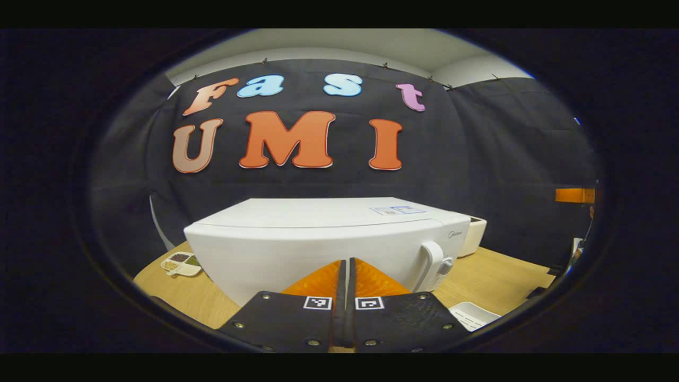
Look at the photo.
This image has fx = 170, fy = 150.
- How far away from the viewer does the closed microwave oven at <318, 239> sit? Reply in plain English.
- The closed microwave oven at <318, 239> has a depth from the camera of 146 mm.
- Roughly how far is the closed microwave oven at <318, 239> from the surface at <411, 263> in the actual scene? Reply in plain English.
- Taking depth into account, the closed microwave oven at <318, 239> and the surface at <411, 263> are 123 mm apart.
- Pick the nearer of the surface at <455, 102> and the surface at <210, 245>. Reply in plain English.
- Of the surface at <455, 102> and the surface at <210, 245>, the camera is closer to the surface at <210, 245>.
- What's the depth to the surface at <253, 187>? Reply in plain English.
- Judging by eye, the surface at <253, 187> is 628 mm from the camera.
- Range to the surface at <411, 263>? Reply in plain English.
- The surface at <411, 263> has a depth from the camera of 178 mm.
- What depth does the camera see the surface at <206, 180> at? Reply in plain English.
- The camera sees the surface at <206, 180> at a depth of 567 mm.
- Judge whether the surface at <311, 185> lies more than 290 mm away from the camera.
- yes
